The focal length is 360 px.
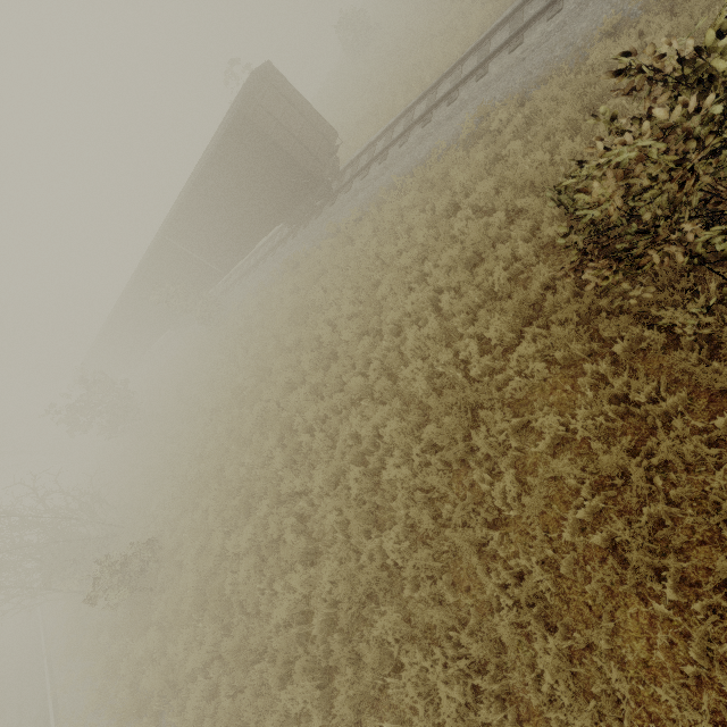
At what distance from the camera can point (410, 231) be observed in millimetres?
10172

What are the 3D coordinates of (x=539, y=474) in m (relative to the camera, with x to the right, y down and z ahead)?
(2.45, 1.55, 5.07)

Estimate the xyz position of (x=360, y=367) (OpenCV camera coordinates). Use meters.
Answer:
(-0.07, 0.10, 9.34)

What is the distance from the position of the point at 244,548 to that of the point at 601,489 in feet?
27.3

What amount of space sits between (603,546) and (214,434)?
46.6 feet

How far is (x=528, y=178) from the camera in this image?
7602 mm

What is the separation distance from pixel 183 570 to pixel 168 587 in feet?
4.18

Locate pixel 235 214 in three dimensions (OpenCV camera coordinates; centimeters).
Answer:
(-593, -693, 1686)

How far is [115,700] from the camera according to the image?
10844mm

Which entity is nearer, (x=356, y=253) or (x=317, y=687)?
(x=317, y=687)

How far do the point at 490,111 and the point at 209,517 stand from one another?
1437cm

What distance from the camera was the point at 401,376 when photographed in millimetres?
7645

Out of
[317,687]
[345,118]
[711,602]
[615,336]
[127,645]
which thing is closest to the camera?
[711,602]

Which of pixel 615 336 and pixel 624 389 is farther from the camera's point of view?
pixel 615 336

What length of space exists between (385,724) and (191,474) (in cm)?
1169

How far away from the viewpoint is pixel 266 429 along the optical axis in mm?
12008

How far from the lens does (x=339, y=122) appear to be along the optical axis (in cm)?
2328

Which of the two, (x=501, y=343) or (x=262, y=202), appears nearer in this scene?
(x=501, y=343)

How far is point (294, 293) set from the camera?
15.6m

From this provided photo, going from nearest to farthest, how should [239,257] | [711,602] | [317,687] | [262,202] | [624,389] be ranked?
[711,602] → [624,389] → [317,687] → [262,202] → [239,257]

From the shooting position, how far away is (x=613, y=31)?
8070 millimetres

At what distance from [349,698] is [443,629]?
184 centimetres
